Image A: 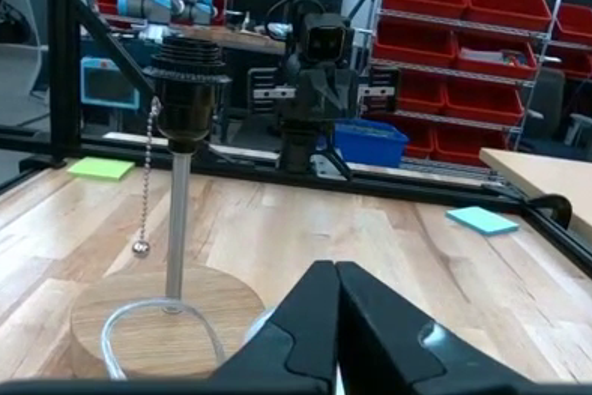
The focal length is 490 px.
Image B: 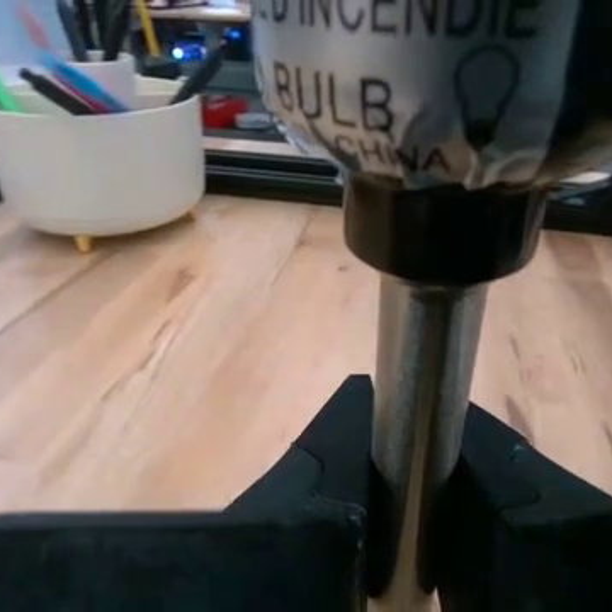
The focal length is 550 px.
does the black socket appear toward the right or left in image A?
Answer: left
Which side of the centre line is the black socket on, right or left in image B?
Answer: right
